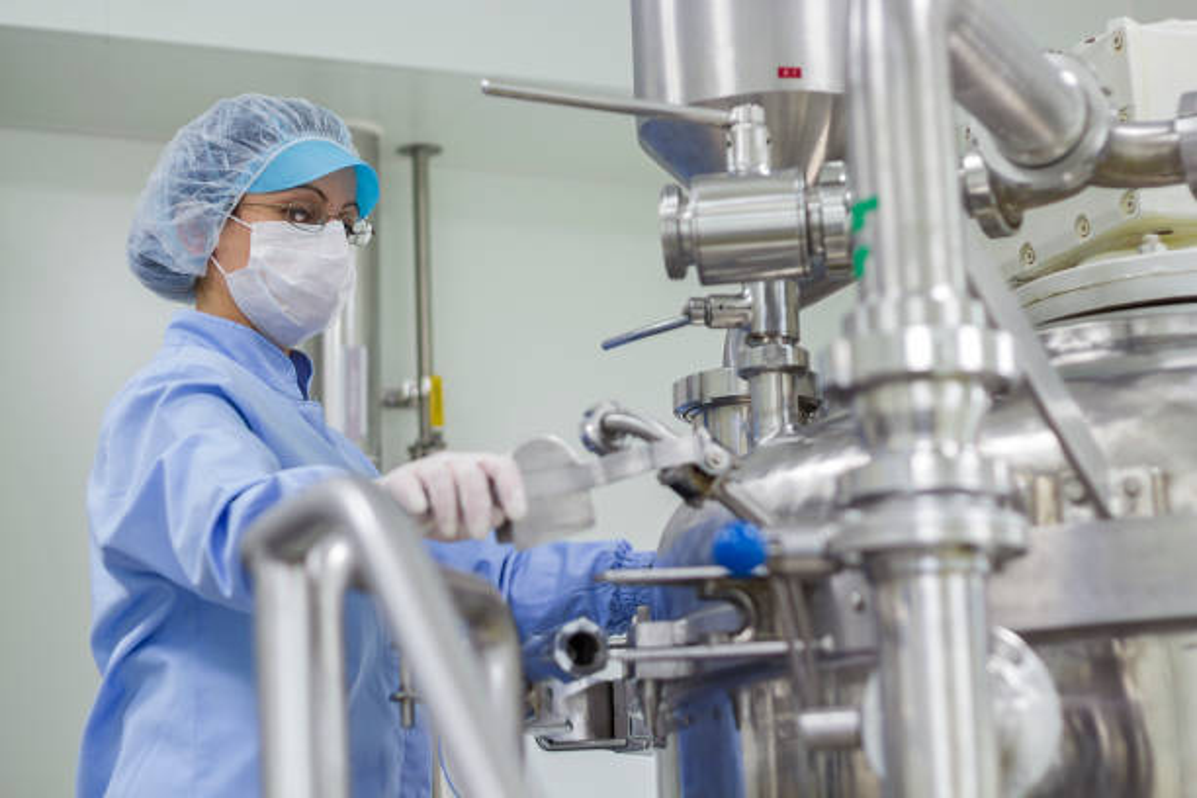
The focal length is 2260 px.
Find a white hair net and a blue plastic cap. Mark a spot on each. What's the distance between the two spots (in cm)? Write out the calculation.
White hair net: pixel (214, 182), depth ≈ 289.7 cm
Blue plastic cap: pixel (315, 167), depth ≈ 287.6 cm
Offset across the image ≈ 13.4 cm
Depth offset = 289.7 - 287.6 = 2.1 cm
Distance = √(offset across the image² + depth offset²) = √(13.4² + 2.1²) = 13.6 cm
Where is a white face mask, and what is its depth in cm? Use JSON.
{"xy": [292, 280], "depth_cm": 286.3}
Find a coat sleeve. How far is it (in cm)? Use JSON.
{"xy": [184, 487], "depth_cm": 233.9}
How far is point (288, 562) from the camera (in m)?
1.829
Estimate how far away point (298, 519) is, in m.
1.819
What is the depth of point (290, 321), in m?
2.895
